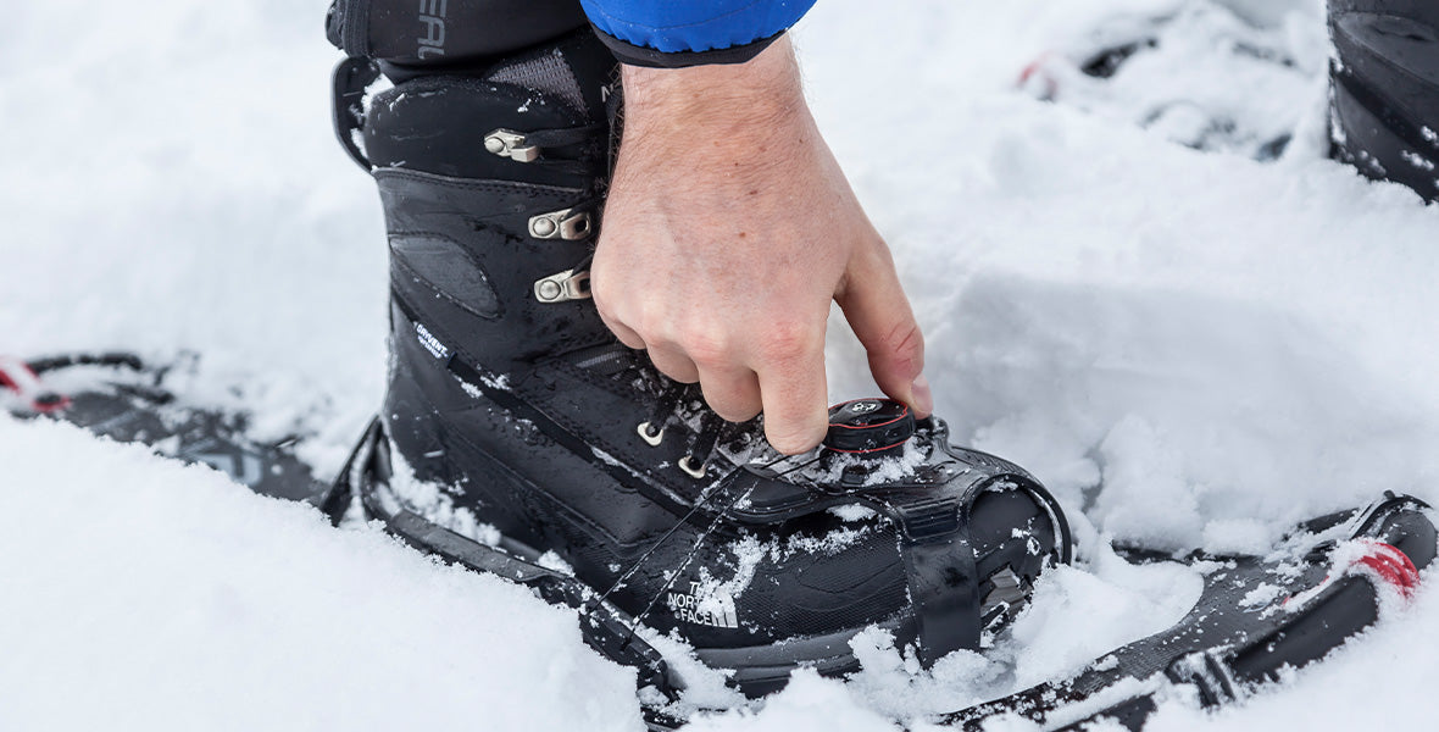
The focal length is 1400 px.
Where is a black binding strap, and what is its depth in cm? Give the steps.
Location: (953, 555)
Edges: (920, 661), (978, 466)
Apparent size = √((978 − 920)² + (661 − 466)²) = 203 px
Real size ≈ 8.3 cm
Distance = focal length × real size ÷ apparent size = 1400 × 8.3 ÷ 203 = 57.2 cm
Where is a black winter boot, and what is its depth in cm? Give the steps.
Location: (631, 434)
Edges: (337, 77), (929, 659)
Apparent size = √((929 − 337)² + (659 − 77)²) = 830 px
Real size ≈ 35.9 cm
Distance = focal length × real size ÷ apparent size = 1400 × 35.9 ÷ 830 = 60.6 cm
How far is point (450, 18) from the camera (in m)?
0.57
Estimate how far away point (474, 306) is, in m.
0.62
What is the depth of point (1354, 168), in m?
0.73
